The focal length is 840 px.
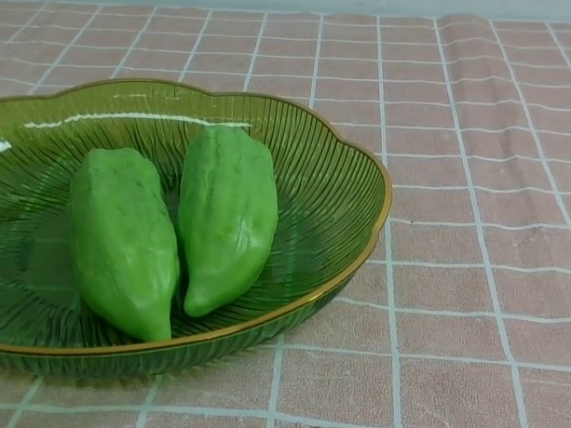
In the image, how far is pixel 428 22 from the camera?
0.72 meters

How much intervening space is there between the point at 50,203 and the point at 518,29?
433mm

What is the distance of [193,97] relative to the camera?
0.49m

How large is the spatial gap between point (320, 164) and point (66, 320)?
0.15m

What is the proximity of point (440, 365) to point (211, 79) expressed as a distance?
0.34m

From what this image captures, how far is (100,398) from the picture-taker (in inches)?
12.82

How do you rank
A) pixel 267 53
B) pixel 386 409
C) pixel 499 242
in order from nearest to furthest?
pixel 386 409
pixel 499 242
pixel 267 53

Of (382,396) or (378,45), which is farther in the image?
(378,45)

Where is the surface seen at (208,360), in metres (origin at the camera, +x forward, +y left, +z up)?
(0.322, 0.030, -0.057)

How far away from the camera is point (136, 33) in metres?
0.70

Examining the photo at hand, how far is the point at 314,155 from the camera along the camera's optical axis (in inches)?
17.65

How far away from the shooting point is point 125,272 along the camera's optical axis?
342 mm

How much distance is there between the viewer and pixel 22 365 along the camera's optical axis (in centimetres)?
30.5

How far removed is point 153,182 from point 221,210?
50 mm

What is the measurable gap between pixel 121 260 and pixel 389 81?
326mm

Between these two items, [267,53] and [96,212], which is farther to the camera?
[267,53]

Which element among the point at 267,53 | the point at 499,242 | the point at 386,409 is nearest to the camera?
the point at 386,409

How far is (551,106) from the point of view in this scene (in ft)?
1.90

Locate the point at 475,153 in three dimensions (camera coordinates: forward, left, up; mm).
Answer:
(519, -115, 36)

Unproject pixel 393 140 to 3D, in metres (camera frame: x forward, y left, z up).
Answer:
(0.534, -0.068, 0.046)

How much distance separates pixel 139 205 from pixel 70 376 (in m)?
0.09

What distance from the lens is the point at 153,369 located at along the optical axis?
0.31 meters

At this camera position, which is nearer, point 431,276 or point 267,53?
point 431,276
